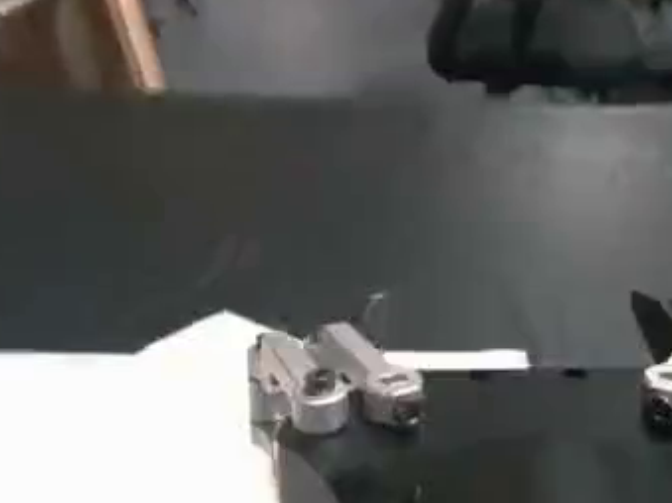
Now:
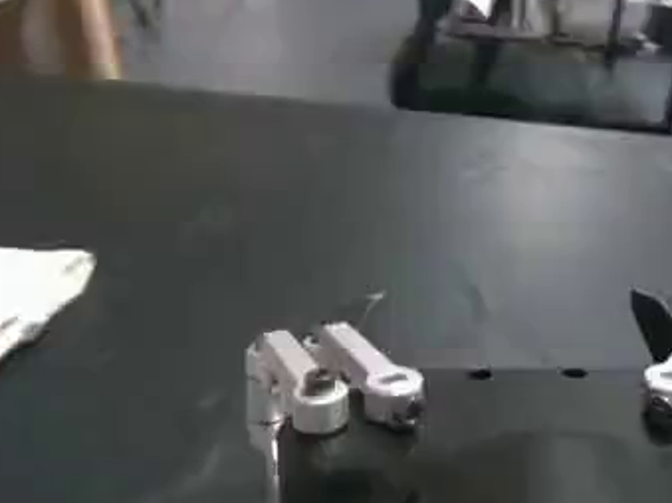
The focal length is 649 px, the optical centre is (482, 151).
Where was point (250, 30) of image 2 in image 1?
[288, 1]
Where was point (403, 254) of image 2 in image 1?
[441, 285]
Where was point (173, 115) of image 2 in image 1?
[189, 126]
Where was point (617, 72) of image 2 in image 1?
[665, 15]
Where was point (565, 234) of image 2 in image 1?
[626, 246]
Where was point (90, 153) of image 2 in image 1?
[101, 179]
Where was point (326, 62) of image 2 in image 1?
[365, 27]
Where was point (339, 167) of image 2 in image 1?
[368, 176]
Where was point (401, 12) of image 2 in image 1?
out of view
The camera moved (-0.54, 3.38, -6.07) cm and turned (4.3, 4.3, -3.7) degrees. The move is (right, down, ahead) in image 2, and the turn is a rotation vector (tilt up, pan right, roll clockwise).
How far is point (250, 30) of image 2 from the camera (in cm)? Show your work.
Same point in image 1: (288, 1)
Lens distortion: small
With the camera's turn undone = (288, 1) rotated by (-4.3, -4.3, 3.7) degrees = (246, 35)
Disparity in y = 35 - 30 = 5 px, too small to triangulate
Depth: about 357.3 cm
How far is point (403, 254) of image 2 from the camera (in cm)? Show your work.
Same point in image 1: (441, 285)
Lens distortion: small
With the camera's turn undone = (441, 285) rotated by (-4.3, -4.3, 3.7) degrees = (380, 333)
Disparity in y = 333 - 254 = 79 px
Pixels from centre = 333 - 151 = 182 px
Depth = (focal length * move down - pixels from centre * move ahead) / disparity = (649 * 3.38 - 182 * (-6.07)) / 79 = (2193.62 - (-1104.74)) / 79 = 3298.36 / 79 = 41.8 cm
